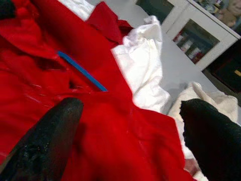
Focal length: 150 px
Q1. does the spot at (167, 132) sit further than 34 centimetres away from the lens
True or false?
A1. False

